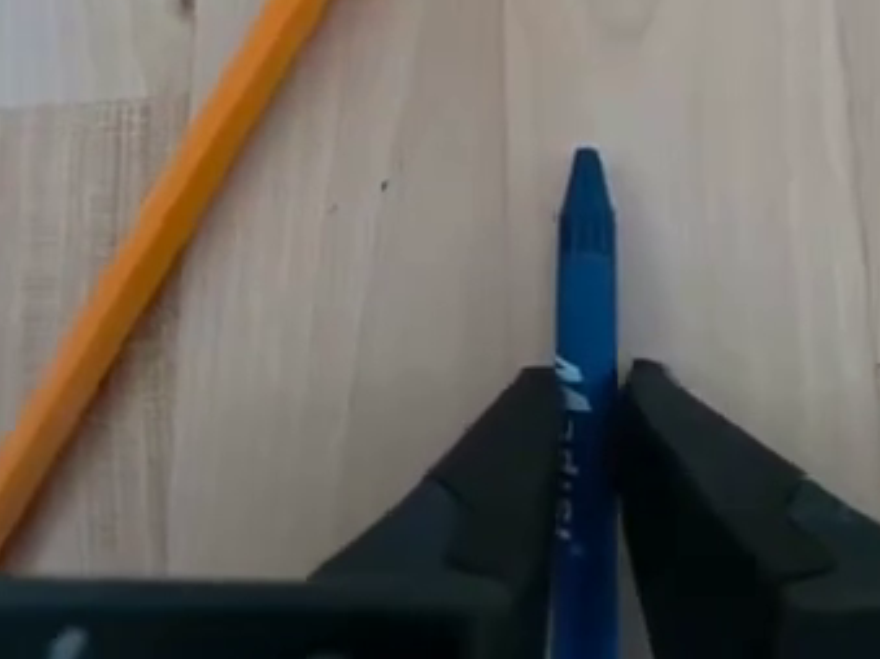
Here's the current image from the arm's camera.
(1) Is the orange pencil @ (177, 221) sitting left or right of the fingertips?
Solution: Left.
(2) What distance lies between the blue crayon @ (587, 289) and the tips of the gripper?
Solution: 2.3 cm.
